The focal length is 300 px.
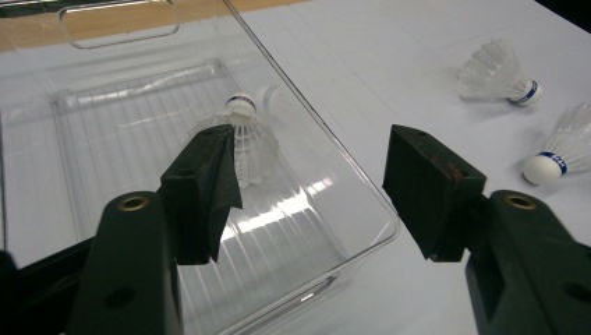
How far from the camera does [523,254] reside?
0.060 metres

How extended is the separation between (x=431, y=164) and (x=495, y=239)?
0.087 feet

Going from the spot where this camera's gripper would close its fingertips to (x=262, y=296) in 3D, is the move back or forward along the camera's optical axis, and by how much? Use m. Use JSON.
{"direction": "forward", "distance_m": 0.176}

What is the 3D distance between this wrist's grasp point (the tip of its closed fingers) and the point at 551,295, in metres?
0.073

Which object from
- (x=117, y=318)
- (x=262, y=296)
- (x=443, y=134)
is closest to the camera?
(x=117, y=318)

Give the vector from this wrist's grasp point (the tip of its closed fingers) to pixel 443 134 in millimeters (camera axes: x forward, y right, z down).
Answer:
(334, 212, -44)

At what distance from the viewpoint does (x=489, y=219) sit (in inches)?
2.98

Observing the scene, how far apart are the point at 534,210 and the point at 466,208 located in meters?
0.015

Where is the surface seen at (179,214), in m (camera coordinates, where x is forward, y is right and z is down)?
(0.080, -0.031, 0.012)

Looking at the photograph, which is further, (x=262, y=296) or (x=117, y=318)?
(x=262, y=296)

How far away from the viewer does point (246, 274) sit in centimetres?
29.3

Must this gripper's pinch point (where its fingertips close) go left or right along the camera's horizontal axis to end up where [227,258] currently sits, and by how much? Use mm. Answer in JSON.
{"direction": "left", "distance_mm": 72}

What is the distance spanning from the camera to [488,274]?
2.89 inches

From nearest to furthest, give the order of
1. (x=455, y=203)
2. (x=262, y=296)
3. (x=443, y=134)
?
(x=455, y=203)
(x=262, y=296)
(x=443, y=134)

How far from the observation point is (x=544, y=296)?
0.052m

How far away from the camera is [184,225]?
81 mm

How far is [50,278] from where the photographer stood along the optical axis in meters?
0.068

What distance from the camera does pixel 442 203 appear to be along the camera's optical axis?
0.084 m

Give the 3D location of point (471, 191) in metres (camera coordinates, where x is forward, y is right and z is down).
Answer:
(0.081, 0.047, 0.006)

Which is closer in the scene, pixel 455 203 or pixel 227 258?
pixel 455 203

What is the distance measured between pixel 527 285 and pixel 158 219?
0.251 ft

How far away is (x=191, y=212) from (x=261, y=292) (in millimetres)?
231

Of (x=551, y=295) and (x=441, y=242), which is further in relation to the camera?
(x=441, y=242)

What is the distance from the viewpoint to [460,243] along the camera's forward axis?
8.7 cm

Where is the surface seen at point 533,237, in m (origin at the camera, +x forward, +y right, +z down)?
(0.065, 0.051, 0.015)

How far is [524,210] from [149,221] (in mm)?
90

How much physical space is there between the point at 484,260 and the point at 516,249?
0.052 feet
